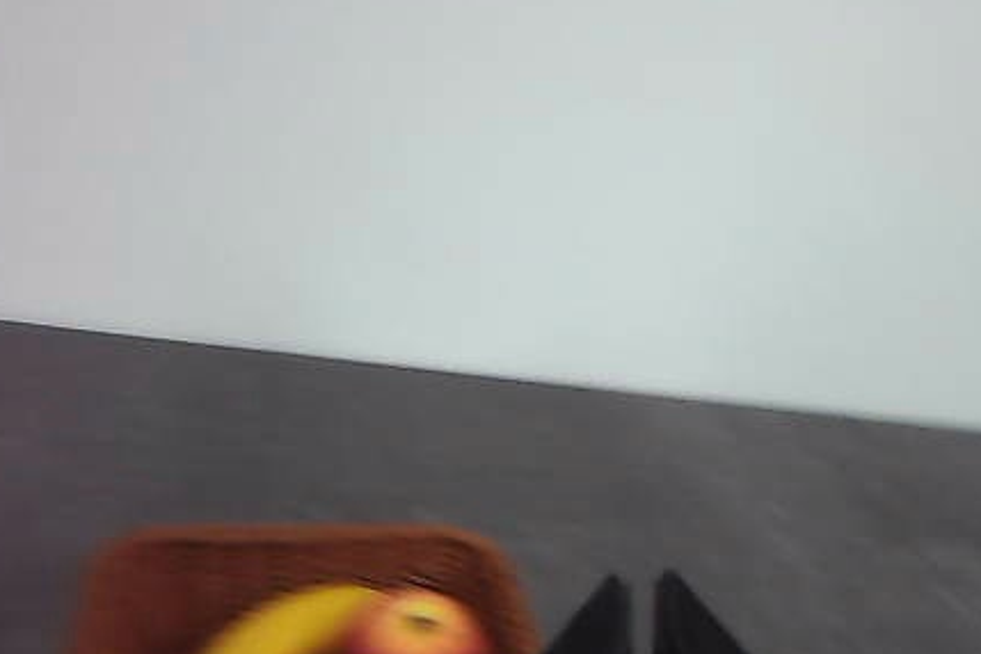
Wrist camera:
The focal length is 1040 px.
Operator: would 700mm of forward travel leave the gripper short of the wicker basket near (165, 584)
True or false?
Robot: False.
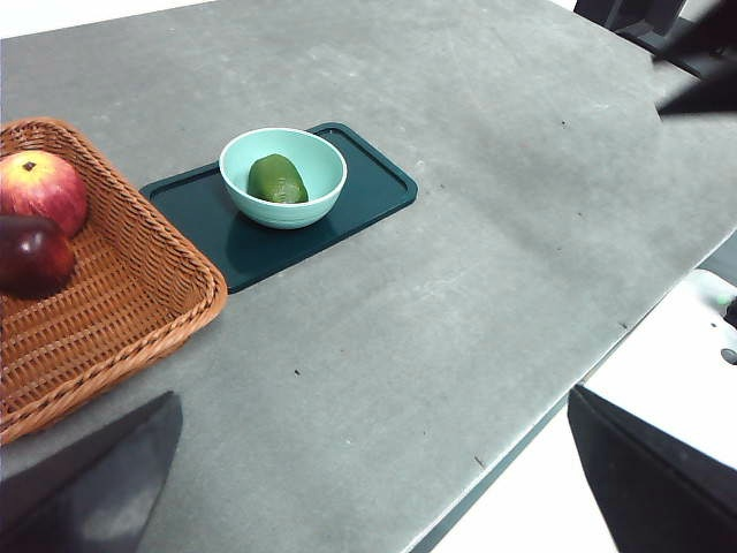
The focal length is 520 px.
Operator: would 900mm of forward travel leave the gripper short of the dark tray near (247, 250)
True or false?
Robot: False.
